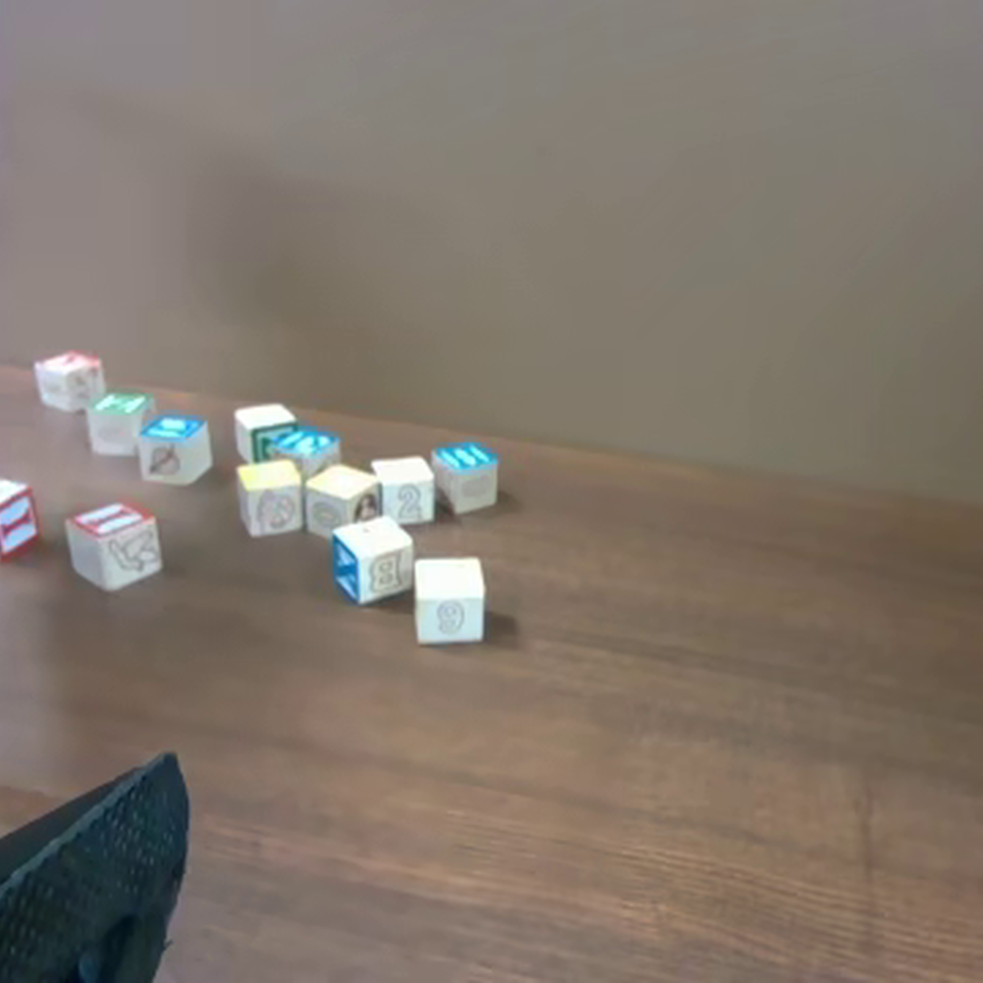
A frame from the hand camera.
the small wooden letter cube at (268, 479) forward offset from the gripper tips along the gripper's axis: 0.370 m
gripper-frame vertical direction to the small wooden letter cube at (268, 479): Down
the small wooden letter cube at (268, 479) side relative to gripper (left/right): Left
